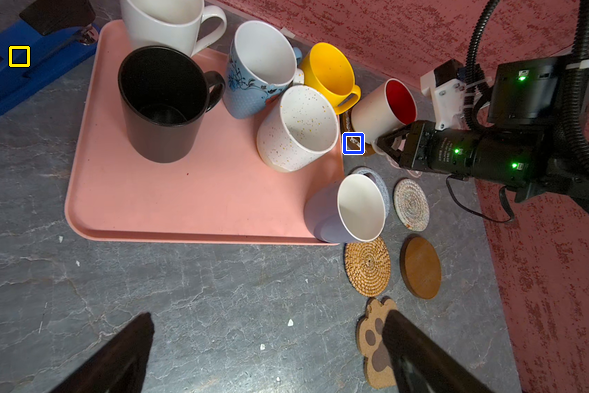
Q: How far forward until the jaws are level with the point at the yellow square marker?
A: 20.0 centimetres
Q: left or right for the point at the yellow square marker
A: left
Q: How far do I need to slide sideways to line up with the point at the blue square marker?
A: right: 16.8 centimetres
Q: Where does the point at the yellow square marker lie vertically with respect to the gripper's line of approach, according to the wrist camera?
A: up: 9.5 centimetres
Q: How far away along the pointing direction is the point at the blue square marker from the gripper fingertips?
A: 37.9 centimetres
